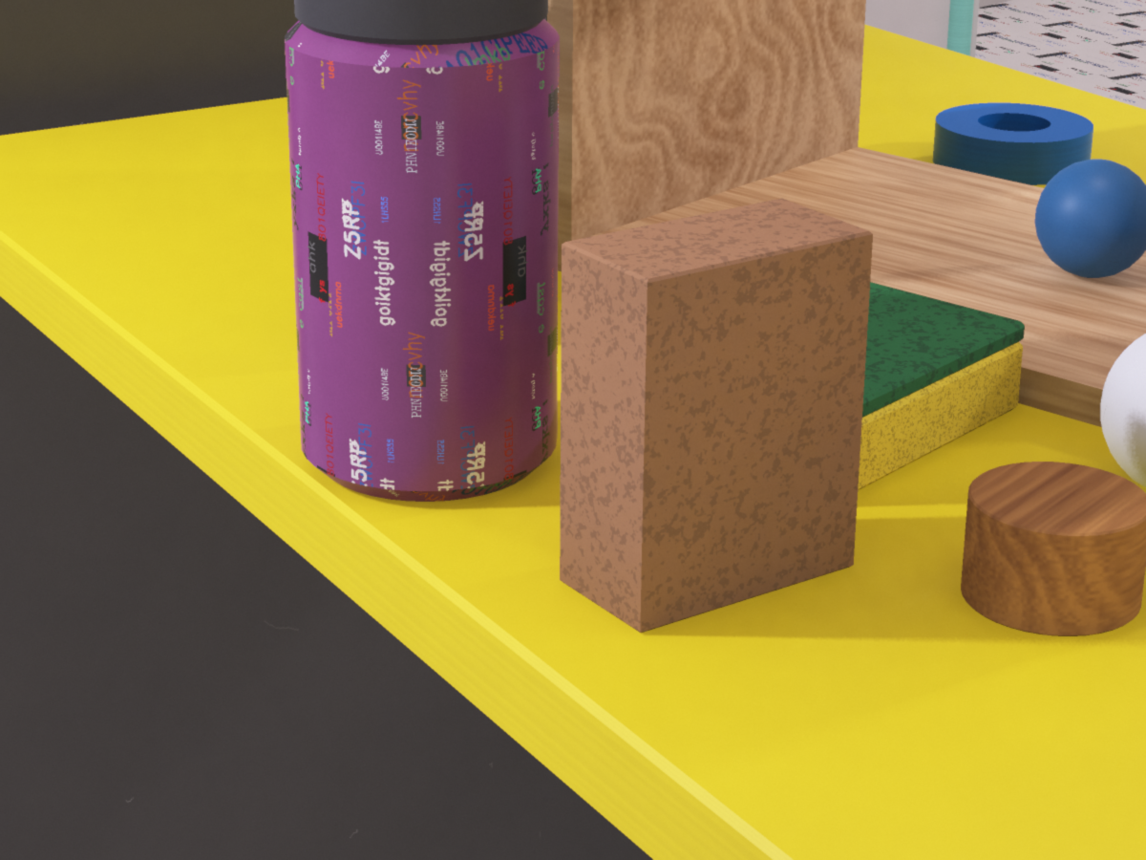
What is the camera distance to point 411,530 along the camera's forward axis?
2.179 feet

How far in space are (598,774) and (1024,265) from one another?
356 mm

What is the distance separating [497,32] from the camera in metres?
0.635

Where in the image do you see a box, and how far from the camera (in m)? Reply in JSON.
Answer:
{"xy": [710, 408], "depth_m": 0.594}

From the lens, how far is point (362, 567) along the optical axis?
674 millimetres

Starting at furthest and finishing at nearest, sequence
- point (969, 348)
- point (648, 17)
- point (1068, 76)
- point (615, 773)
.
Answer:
point (1068, 76), point (648, 17), point (969, 348), point (615, 773)

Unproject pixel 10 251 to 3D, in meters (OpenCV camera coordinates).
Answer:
(-0.223, -0.071, 0.915)

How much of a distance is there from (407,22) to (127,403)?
253mm

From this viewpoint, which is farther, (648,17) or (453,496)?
(648,17)

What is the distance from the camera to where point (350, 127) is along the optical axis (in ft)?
2.094

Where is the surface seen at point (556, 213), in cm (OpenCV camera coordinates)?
(-0.5, -6.4, 67.8)

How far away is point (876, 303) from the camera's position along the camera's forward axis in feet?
2.491

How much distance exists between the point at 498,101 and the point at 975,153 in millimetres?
411

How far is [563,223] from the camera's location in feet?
2.872

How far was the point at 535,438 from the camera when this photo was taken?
2.258 ft

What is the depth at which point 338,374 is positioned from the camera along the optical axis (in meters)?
0.670

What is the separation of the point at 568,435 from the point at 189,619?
0.671 meters

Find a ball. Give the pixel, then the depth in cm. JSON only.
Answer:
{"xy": [1092, 218], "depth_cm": 81.5}

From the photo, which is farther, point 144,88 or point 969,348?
point 144,88
